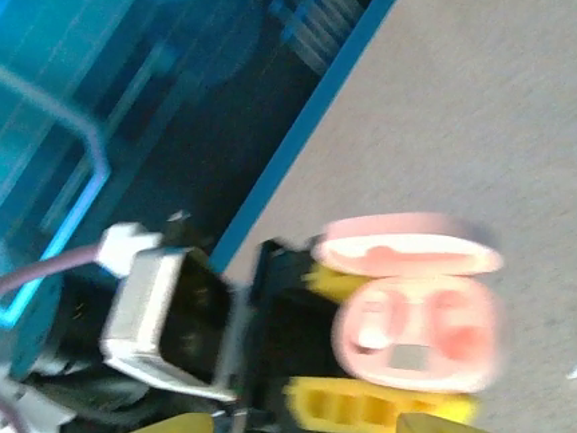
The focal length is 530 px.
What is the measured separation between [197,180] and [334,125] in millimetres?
224

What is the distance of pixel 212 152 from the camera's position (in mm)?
817

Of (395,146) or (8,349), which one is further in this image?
(8,349)

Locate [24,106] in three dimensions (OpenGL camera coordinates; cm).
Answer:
(-33.0, 13.7, -66.5)

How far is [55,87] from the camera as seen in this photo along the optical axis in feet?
2.22

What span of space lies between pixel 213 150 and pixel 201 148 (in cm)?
2.1

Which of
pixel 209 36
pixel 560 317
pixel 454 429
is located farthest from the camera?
pixel 209 36

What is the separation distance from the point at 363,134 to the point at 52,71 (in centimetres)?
41.0

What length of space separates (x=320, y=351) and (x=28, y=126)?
59.0 centimetres

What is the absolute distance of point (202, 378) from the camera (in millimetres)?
195

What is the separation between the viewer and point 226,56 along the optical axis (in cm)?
79.0

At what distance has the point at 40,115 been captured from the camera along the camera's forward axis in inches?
26.69

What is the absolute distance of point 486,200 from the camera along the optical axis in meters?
0.54

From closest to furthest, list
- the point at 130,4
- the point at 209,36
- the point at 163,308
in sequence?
1. the point at 163,308
2. the point at 130,4
3. the point at 209,36

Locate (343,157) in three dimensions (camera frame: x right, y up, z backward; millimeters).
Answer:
(76, 81, -731)

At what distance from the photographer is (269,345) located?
22.0 centimetres

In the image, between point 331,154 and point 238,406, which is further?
point 331,154

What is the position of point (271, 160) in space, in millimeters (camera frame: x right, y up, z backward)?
(-28, 91, -870)

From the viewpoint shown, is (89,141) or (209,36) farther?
(209,36)

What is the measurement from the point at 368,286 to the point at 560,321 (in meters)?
0.31

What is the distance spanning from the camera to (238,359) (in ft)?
0.74

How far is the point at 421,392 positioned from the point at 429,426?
0.326ft

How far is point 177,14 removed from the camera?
0.73 metres
